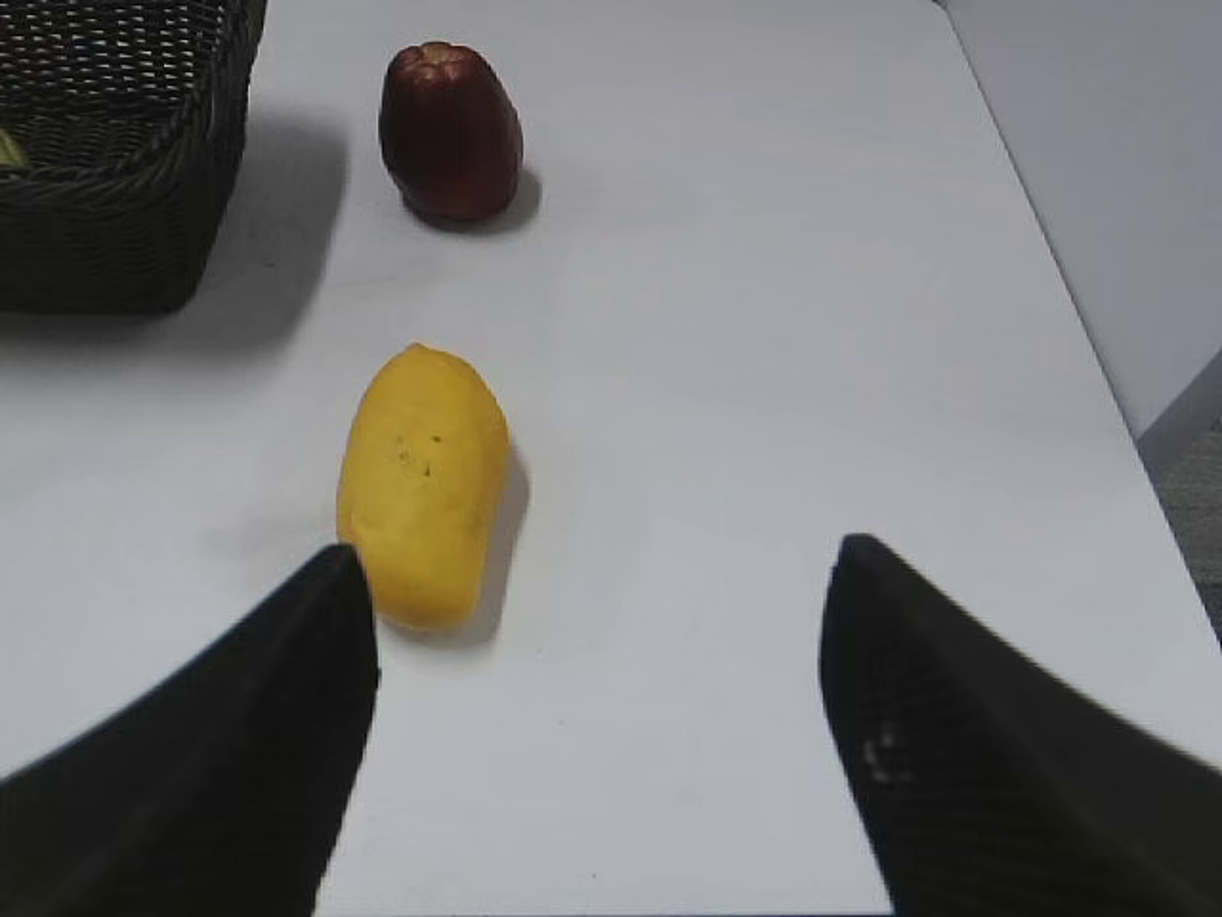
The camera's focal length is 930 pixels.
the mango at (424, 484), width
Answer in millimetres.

Somewhere near 62 mm.

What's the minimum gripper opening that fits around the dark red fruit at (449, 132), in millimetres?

Close to 73 mm.

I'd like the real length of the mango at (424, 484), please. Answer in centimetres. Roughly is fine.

11 cm, roughly.

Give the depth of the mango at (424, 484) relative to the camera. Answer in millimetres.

Approximately 344 mm.

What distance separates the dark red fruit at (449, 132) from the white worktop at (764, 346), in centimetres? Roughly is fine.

About 19 cm.

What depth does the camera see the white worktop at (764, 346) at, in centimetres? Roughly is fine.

Roughly 46 cm.

